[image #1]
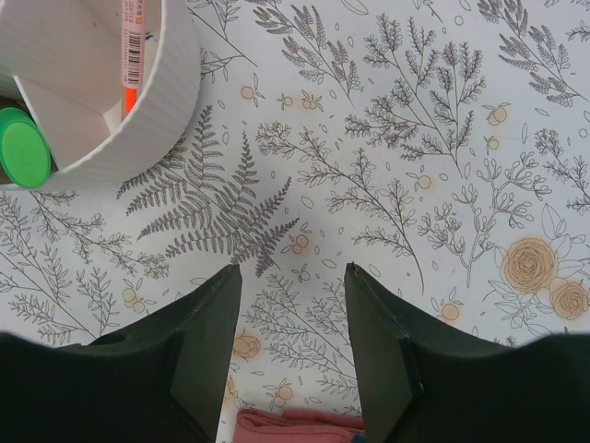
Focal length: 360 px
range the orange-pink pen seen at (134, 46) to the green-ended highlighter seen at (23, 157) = 0.07 meters.
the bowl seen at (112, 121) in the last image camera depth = 0.21 meters.
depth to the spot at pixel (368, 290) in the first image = 0.11 meters.
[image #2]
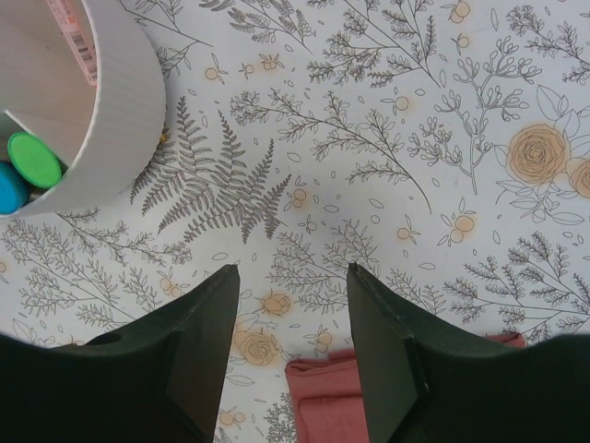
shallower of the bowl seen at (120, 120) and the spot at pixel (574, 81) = The bowl seen at (120, 120).
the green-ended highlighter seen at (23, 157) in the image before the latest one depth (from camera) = 0.13 meters.
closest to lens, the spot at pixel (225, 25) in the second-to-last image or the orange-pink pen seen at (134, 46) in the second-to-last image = The orange-pink pen seen at (134, 46) in the second-to-last image.
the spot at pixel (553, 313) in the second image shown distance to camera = 0.25 meters.
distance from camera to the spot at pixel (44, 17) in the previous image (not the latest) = 0.14 meters.
